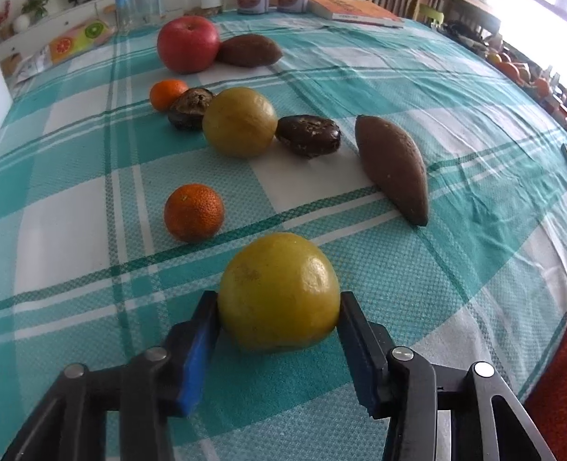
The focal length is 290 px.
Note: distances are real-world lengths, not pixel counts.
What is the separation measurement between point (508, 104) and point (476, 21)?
2.985 metres

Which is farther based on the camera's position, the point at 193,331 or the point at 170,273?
the point at 170,273

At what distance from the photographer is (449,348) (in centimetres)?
12.5

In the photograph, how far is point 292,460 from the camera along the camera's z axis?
3.72 inches

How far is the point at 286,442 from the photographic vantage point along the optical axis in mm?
100

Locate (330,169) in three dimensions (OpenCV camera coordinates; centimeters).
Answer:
(3.3, -4.2, 19.2)

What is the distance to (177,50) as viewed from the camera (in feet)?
0.748

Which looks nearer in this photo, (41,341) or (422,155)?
(41,341)

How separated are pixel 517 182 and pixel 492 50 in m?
0.962

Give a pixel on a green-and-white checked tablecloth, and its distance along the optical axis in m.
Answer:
[443, 289], 0.145 m

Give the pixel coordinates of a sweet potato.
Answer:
(393, 166)

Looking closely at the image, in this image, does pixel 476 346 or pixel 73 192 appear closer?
pixel 476 346

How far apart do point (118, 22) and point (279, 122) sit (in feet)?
1.442

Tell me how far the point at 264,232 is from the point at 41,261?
14.4 cm

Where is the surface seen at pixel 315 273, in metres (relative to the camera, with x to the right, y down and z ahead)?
(0.012, 0.015, 0.102)

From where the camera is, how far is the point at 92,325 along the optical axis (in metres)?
0.117

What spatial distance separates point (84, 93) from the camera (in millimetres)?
242

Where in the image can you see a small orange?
(194, 212)

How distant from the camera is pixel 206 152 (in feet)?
0.635

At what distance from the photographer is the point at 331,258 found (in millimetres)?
152

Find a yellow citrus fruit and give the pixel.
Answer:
(279,289)
